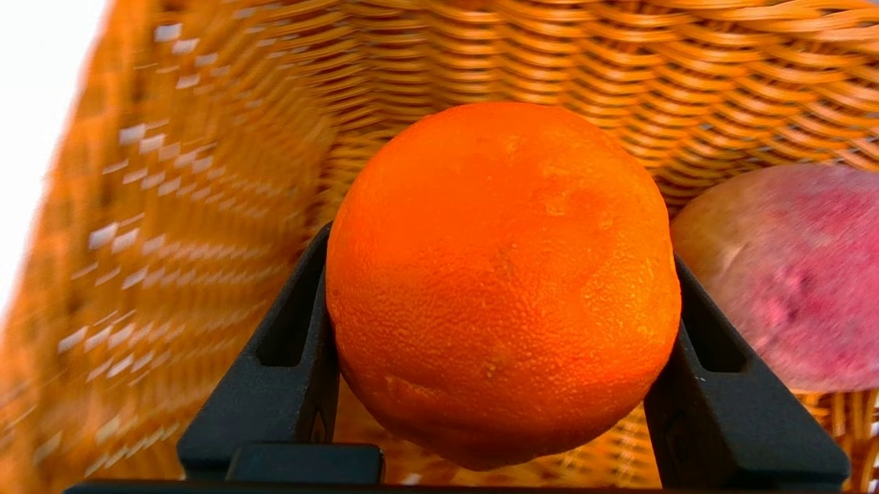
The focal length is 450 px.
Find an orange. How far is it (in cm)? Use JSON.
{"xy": [505, 289], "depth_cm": 7.0}
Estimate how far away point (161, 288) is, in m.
0.120
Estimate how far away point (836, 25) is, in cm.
11.4
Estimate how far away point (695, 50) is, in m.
0.128
